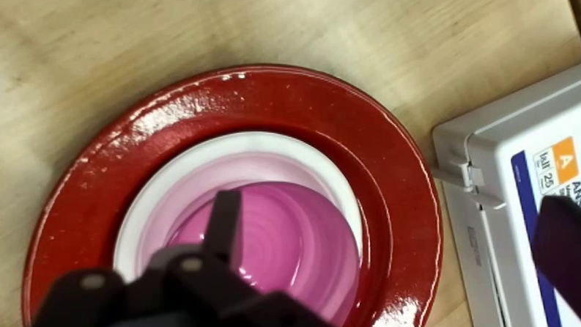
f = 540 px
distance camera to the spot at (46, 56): 27.5 cm
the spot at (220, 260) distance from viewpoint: 11.6 cm
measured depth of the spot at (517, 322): 36.3 cm
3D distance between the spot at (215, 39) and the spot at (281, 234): 12.4 cm
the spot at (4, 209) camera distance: 28.4 cm
